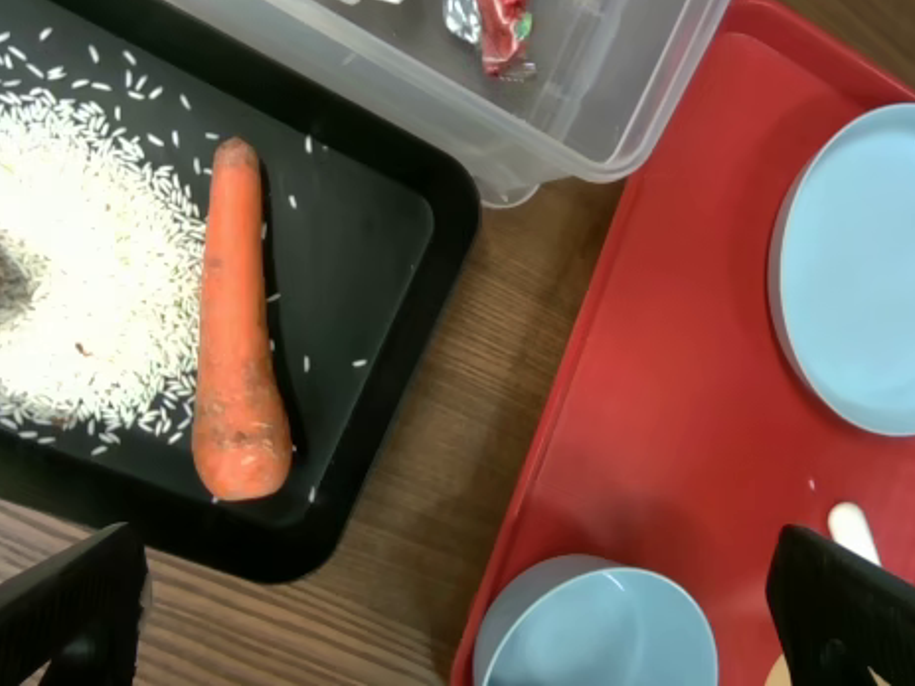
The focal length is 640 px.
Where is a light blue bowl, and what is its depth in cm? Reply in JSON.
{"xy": [591, 623], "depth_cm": 33.0}
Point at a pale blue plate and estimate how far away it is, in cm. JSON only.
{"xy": [900, 252], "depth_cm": 37.7}
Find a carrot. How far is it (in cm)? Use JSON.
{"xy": [240, 447], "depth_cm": 24.5}
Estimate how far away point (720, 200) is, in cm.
34.3
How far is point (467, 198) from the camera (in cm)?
27.0
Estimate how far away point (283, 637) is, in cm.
29.3
